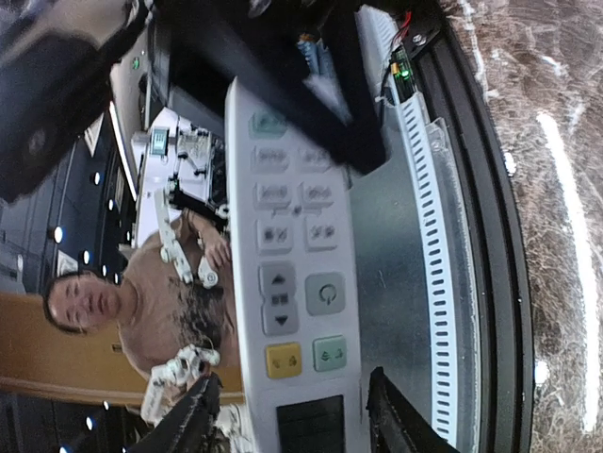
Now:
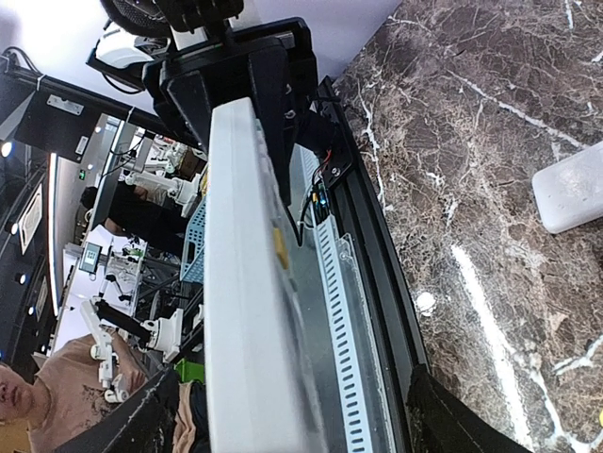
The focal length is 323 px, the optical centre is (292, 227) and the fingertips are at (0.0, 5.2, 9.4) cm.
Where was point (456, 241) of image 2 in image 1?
[580, 157]
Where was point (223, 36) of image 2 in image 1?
out of view
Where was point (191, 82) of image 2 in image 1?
out of view
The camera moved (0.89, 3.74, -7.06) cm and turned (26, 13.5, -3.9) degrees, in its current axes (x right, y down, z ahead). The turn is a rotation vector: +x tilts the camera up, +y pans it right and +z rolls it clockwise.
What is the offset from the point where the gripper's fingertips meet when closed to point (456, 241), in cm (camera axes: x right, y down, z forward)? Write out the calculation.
Match in image 1: (580, 157)
Lens distortion: too large to triangulate
Estimated depth ≈ 28.7 cm
Right of the camera ≈ 16.0 cm
Down from the camera ≈ 1.3 cm
From the fingertips = (right, down, depth) − fingertips = (16.0, 1.3, 28.7) − (0.0, 5.2, 9.4) = (16.0, -3.9, 19.3) cm
Is that point where the fingertips would close? no
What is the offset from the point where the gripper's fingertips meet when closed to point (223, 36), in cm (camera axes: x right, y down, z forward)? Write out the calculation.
Match in image 1: out of view, so can't triangulate
Estimated depth ≈ 16.1 cm
Right of the camera ≈ -4.0 cm
Down from the camera ≈ -11.0 cm
From the fingertips = (right, down, depth) − fingertips = (-4.0, -11.0, 16.1) − (0.0, 5.2, 9.4) = (-4.0, -16.2, 6.7) cm
Is that point where the fingertips would close? no
